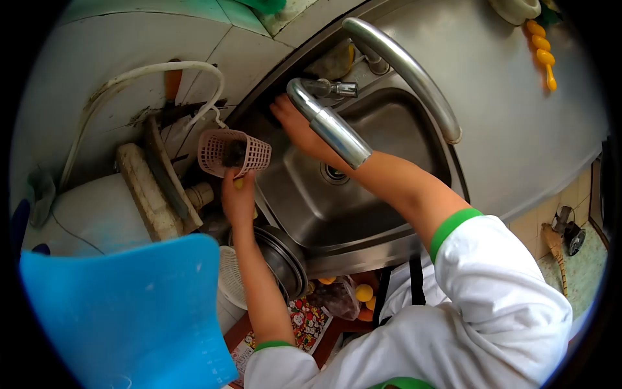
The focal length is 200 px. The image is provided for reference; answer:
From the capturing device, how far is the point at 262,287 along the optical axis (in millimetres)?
320

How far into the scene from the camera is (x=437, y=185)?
0.683ft

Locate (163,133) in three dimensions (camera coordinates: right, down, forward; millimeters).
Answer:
(-317, -114, 330)

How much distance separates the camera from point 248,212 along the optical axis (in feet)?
1.17

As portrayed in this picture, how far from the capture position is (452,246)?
14.7 cm

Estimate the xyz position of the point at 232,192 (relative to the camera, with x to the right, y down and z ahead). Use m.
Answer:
(-0.151, 0.011, 0.363)

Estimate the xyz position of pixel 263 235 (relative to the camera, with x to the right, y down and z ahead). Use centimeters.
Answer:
(-12.3, 12.6, 49.3)

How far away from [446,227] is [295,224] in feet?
1.69

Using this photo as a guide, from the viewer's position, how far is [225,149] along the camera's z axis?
1.569ft

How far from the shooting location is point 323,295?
0.72 metres

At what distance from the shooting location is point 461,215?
0.16 metres

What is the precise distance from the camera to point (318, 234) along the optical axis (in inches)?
23.72

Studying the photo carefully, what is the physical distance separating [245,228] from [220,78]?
257mm

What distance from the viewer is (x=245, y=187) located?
1.243 feet
